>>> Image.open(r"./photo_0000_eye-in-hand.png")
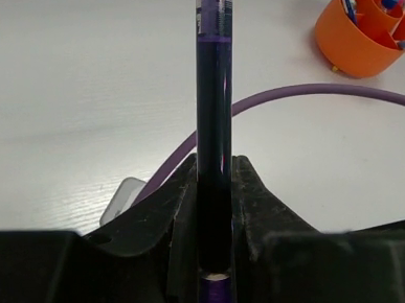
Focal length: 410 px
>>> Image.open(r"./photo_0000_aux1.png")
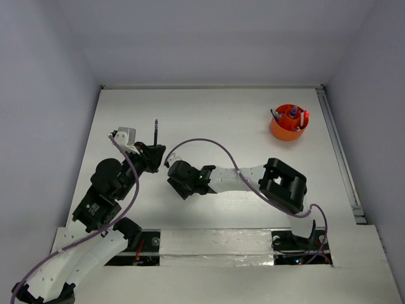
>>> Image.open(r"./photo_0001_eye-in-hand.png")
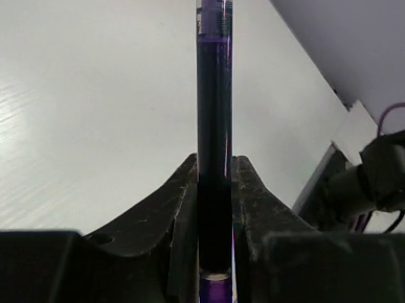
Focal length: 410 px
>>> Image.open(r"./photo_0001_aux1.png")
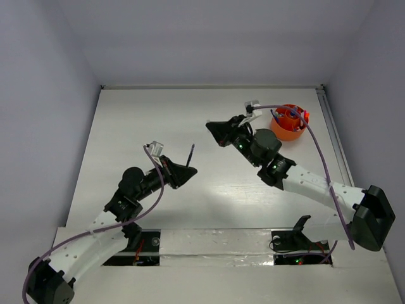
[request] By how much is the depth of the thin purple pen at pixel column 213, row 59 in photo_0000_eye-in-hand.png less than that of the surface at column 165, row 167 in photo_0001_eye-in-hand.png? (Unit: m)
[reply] 0.303
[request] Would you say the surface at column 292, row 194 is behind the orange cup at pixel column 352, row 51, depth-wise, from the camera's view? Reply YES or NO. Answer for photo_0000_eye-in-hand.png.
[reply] NO
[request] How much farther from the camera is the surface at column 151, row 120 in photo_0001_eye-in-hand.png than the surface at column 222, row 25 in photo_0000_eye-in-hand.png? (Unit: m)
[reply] 0.316
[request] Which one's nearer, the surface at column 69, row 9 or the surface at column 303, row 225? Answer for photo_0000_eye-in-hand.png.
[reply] surface at column 303, row 225
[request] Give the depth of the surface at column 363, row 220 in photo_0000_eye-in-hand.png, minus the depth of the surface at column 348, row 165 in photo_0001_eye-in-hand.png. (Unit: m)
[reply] -0.096
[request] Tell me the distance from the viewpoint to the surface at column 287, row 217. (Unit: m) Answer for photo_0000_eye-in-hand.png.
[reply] 0.087
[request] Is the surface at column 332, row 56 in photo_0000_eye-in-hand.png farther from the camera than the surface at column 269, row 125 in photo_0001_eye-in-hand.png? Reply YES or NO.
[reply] YES
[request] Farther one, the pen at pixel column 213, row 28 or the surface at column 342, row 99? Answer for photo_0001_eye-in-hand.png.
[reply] surface at column 342, row 99
